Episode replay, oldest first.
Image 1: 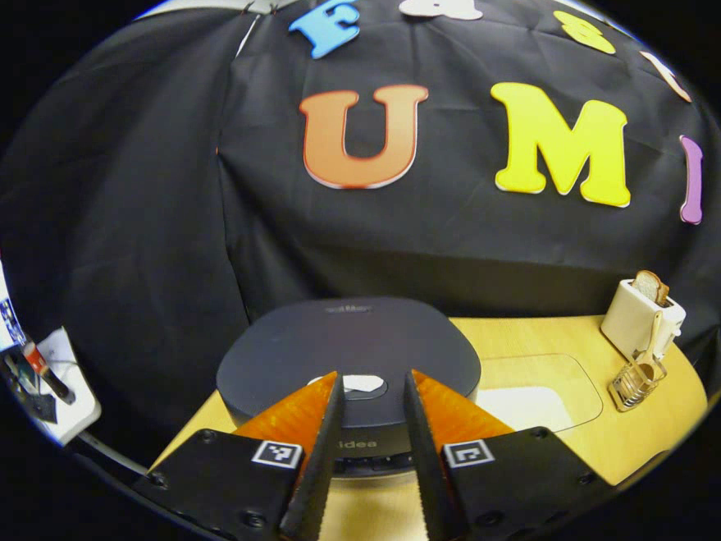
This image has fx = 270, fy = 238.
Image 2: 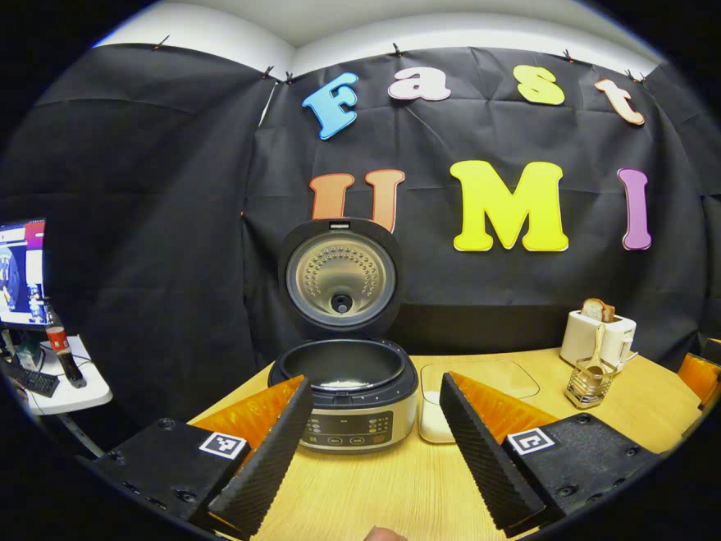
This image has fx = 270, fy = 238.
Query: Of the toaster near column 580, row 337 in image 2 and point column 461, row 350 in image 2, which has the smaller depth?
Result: the toaster near column 580, row 337 in image 2
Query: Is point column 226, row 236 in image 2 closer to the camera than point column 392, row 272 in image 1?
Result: no
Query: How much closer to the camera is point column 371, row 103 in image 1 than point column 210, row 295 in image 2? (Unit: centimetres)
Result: 30.4 centimetres
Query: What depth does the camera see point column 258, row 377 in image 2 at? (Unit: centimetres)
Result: about 55.0 centimetres
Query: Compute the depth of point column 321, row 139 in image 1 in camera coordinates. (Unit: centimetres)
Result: about 55.1 centimetres
